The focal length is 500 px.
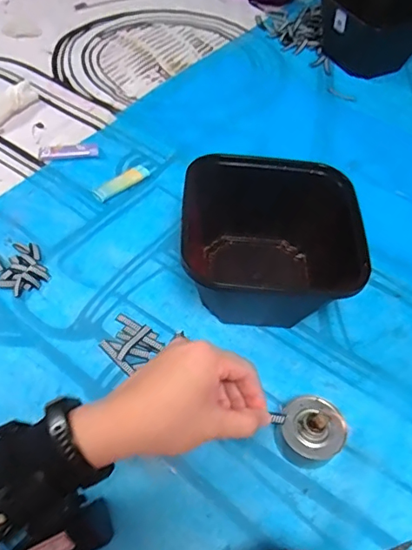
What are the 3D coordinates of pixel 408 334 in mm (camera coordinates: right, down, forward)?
(226, 67, 557)

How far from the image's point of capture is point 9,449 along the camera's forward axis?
33.7cm

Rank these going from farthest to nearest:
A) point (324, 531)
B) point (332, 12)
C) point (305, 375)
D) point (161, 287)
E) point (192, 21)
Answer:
point (192, 21)
point (332, 12)
point (161, 287)
point (305, 375)
point (324, 531)

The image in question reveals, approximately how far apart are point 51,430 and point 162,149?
0.49 m

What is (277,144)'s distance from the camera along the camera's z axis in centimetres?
75.5

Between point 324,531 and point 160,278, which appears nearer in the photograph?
point 324,531

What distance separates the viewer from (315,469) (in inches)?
17.88

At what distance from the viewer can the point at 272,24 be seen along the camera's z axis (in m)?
1.01

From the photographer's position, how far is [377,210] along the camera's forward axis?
687mm

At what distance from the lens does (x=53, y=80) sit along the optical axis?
0.83 meters

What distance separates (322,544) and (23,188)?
540 mm

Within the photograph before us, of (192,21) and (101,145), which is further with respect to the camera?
(192,21)

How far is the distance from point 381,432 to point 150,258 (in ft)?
1.04

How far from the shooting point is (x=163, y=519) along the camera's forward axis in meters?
0.42

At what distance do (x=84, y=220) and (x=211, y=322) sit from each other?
0.703 ft

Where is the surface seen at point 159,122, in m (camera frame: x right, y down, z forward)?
(-0.070, -0.229, 0.766)

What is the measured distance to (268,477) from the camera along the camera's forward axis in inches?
17.52

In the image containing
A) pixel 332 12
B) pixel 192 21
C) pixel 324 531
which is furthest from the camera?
pixel 192 21

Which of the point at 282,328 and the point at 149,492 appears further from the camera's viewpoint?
the point at 282,328

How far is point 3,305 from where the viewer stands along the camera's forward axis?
20.98 inches

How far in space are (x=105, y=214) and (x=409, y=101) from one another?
22.68 inches

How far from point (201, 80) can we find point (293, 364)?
533 millimetres

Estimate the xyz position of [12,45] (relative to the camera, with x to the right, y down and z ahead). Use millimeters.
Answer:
(-338, -399, 894)
